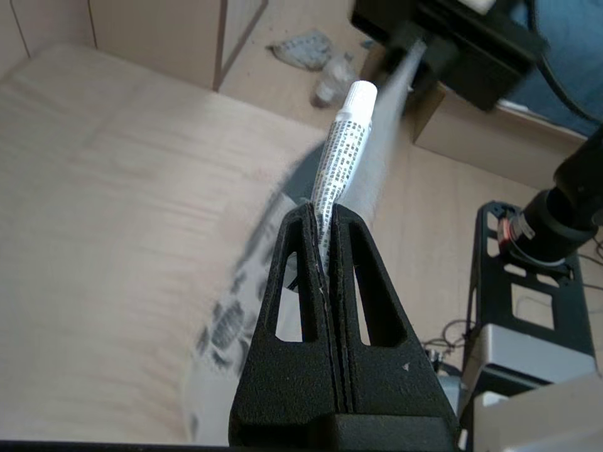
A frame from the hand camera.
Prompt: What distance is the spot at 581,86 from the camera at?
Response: ~1.27 metres.

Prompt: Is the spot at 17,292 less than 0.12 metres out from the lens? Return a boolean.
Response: False

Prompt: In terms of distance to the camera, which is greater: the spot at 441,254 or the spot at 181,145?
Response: The spot at 441,254.

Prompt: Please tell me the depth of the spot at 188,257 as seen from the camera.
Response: ~0.30 metres.

